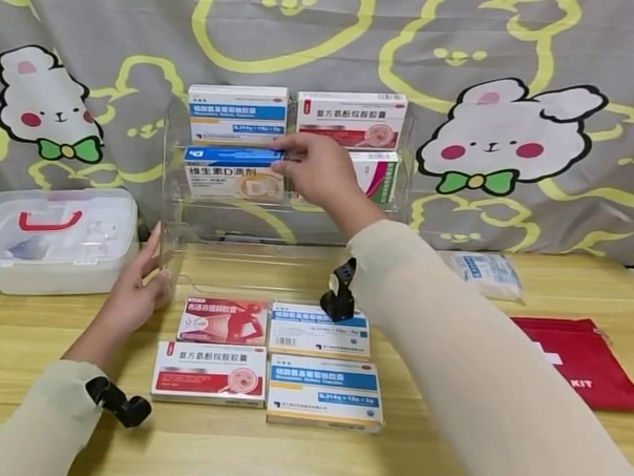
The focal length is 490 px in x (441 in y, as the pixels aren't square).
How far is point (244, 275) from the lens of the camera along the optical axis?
712mm

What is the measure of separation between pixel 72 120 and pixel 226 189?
9.31 inches

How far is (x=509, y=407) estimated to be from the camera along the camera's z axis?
30.7 cm

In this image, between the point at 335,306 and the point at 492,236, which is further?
the point at 492,236

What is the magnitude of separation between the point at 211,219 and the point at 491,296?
42.3cm

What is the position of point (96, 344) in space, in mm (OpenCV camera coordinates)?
(-240, 130, 510)

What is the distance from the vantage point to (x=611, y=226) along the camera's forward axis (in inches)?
29.42

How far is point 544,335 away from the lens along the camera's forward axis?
66.7 centimetres

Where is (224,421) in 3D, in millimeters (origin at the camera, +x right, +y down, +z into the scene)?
(-105, 229, 554)

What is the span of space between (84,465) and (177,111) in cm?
47.8

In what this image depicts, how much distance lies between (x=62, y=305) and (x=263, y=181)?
1.138 ft

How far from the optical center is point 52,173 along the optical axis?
681 millimetres

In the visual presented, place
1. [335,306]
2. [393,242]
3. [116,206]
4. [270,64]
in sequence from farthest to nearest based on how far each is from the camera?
[116,206] > [270,64] > [335,306] > [393,242]

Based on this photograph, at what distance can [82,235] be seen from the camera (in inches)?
25.28

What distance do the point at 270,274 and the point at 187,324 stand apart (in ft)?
0.499

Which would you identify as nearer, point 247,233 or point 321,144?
point 321,144

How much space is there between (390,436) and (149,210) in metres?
0.471

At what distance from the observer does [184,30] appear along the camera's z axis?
1.767 ft

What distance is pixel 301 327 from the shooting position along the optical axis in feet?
2.097

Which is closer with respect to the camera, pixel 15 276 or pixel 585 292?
pixel 15 276

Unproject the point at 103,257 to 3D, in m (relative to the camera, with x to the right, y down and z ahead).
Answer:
(-0.283, 0.029, 0.616)

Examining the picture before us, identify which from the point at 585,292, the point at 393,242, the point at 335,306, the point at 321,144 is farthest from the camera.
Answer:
the point at 585,292

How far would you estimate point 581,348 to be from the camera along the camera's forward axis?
66.0 centimetres
